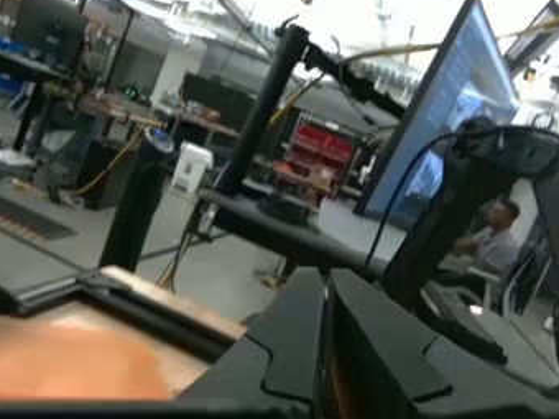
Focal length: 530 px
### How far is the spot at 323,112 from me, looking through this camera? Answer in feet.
18.6

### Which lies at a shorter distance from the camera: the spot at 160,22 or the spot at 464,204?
spot at 464,204

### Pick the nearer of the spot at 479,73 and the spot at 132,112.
spot at 479,73

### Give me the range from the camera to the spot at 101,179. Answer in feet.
14.8

